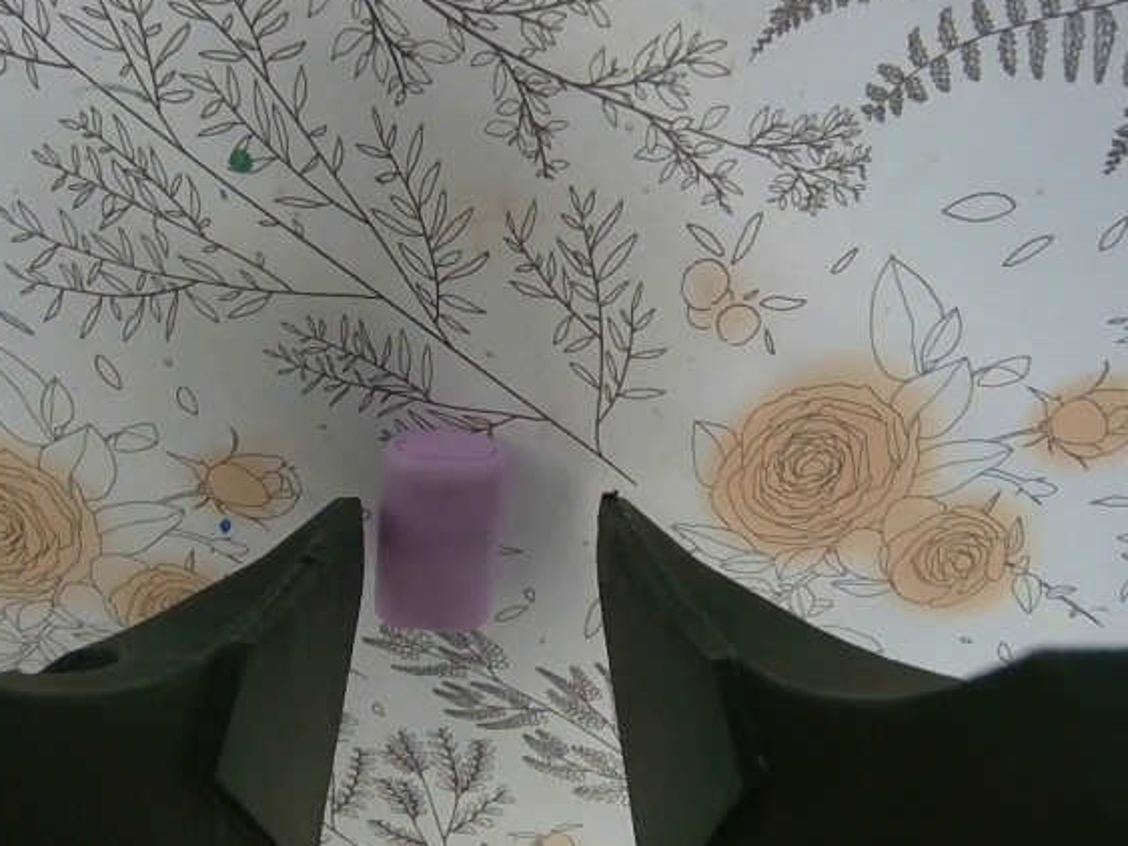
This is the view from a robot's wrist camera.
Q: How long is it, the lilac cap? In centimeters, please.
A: about 4.1 cm
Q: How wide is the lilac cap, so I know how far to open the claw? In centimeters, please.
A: about 2.3 cm
